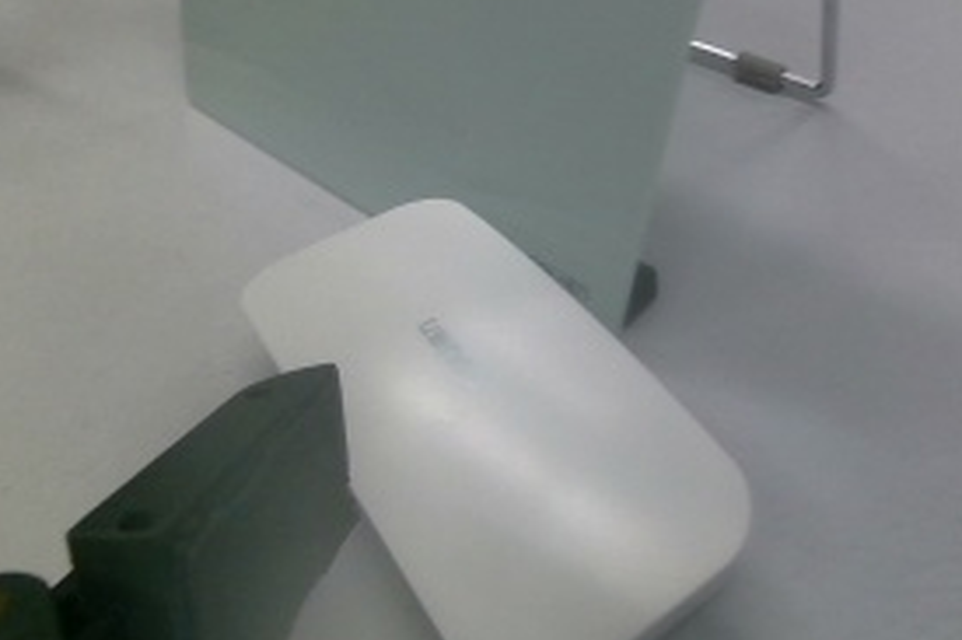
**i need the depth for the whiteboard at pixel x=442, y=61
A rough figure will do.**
about 199 mm

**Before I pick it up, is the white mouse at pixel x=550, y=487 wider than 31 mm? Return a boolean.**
true

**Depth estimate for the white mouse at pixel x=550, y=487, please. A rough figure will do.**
about 144 mm

